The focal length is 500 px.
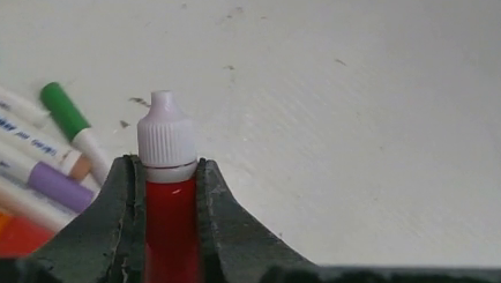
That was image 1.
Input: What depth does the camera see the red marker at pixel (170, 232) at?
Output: The red marker at pixel (170, 232) lies at roughly 93 millimeters from the camera.
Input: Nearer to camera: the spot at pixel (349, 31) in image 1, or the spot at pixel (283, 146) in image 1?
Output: Looking at the spot at pixel (349, 31) in image 1 and the spot at pixel (283, 146) in image 1, what sits nearer the lens is the spot at pixel (283, 146) in image 1.
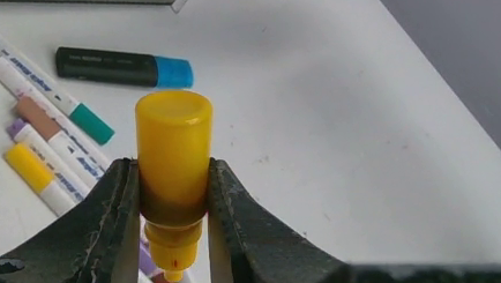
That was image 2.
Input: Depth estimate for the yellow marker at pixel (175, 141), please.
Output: From where the picture was taken, the yellow marker at pixel (175, 141) is about 119 millimeters away.
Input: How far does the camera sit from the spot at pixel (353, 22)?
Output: The camera depth at the spot at pixel (353, 22) is 629 millimeters.
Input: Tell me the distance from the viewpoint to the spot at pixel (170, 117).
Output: The depth of the spot at pixel (170, 117) is 117 millimeters.
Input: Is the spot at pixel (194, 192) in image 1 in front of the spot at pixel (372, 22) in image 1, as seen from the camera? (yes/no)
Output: yes
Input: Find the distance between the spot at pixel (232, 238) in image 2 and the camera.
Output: From where the picture was taken, the spot at pixel (232, 238) in image 2 is about 90 millimeters away.
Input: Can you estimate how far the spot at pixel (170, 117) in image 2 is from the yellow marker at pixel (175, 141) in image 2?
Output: Between the yellow marker at pixel (175, 141) in image 2 and the spot at pixel (170, 117) in image 2, the distance is 6 millimeters.
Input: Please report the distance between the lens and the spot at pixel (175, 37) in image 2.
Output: The range from the camera to the spot at pixel (175, 37) in image 2 is 416 millimeters.
